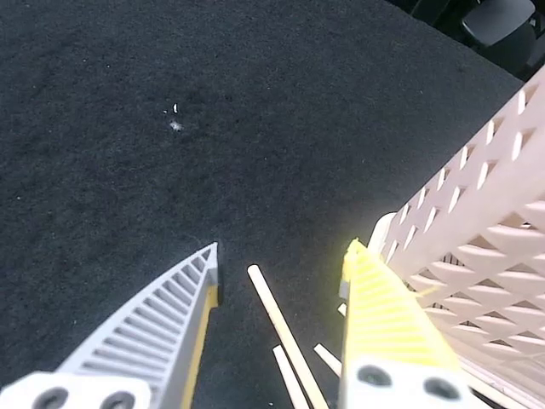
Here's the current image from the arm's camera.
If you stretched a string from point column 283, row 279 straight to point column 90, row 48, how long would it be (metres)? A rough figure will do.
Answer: About 0.19 m.
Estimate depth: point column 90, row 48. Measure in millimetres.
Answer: 246 mm from the camera.
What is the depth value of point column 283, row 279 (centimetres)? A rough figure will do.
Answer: 20 cm, roughly.
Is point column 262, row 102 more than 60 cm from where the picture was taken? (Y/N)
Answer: N
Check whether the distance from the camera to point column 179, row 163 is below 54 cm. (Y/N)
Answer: Y
